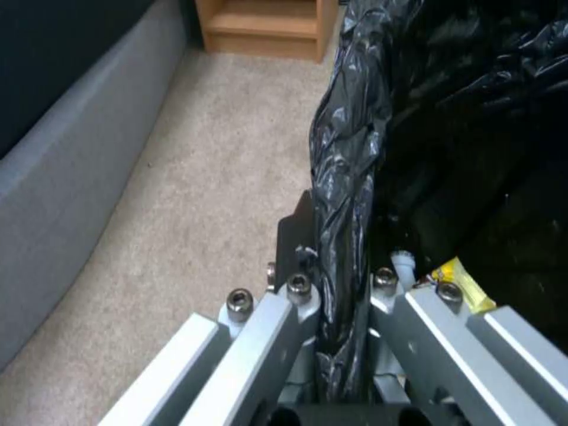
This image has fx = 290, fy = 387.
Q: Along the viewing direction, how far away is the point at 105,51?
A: 55.3 centimetres from the camera.
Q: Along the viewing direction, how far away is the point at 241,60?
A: 89.3 centimetres from the camera.
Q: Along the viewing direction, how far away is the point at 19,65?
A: 40.2 centimetres from the camera.
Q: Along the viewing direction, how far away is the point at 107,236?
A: 55.2 centimetres from the camera.
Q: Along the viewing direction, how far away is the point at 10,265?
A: 38.8 centimetres from the camera.
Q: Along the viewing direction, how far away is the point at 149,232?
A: 55.3 centimetres from the camera.
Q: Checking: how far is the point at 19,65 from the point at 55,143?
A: I'd say 8.8 centimetres.
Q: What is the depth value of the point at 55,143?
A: Approximately 43.2 centimetres.
